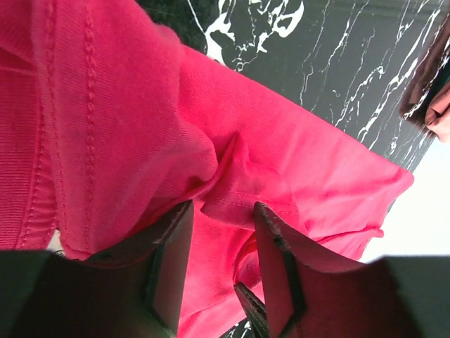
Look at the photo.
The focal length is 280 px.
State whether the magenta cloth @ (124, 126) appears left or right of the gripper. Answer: left
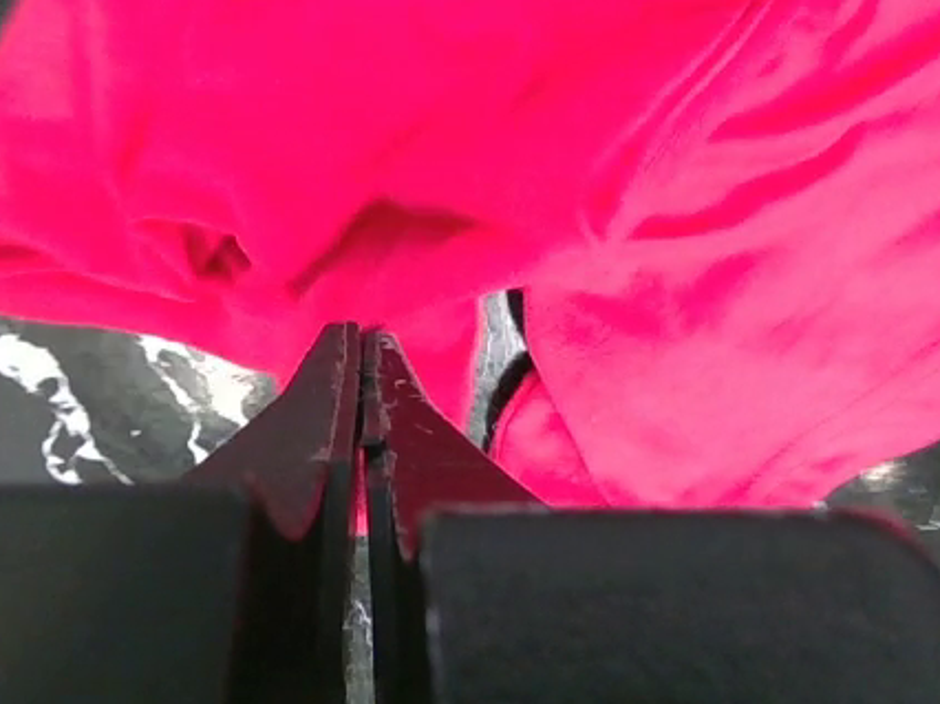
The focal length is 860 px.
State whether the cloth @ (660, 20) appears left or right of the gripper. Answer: right
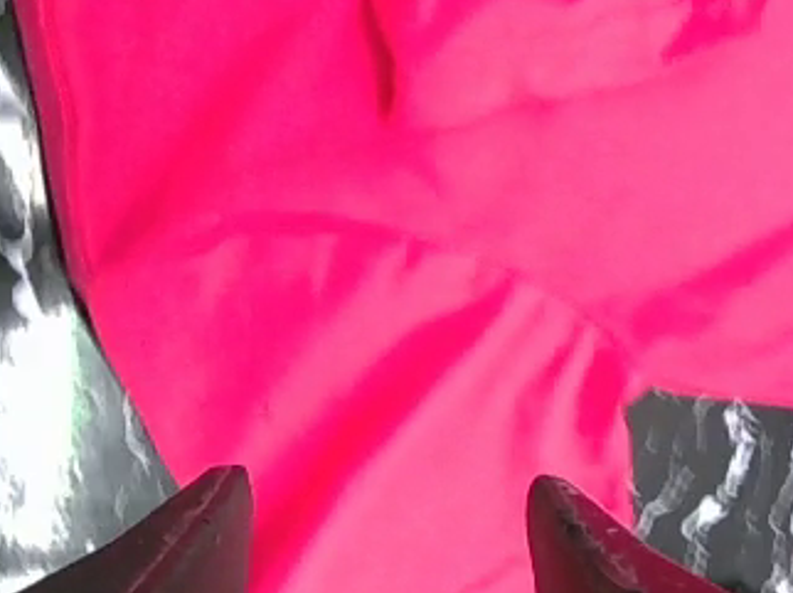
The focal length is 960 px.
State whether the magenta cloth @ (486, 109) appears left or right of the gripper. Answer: right
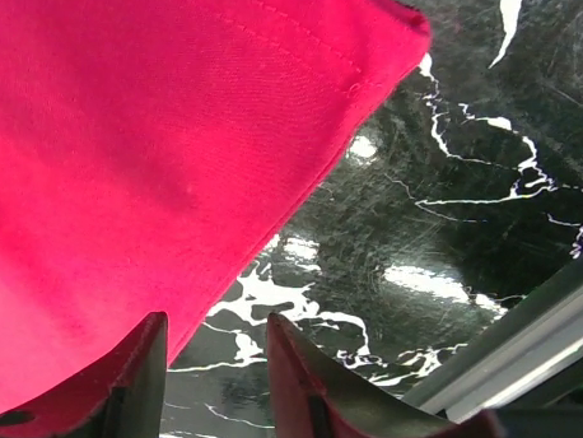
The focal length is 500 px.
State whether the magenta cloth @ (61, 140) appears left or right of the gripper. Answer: left
